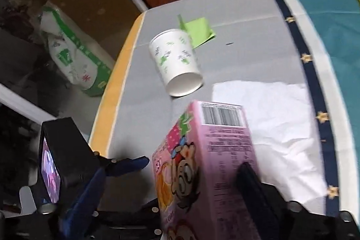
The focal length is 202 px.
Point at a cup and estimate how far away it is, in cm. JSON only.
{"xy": [176, 61], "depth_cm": 26.3}
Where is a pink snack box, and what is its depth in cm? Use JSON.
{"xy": [206, 193], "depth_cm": 10.9}
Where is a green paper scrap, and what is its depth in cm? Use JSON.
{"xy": [199, 30], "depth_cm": 34.7}
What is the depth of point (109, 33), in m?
1.34
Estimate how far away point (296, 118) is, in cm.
20.9
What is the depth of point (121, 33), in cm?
132.7
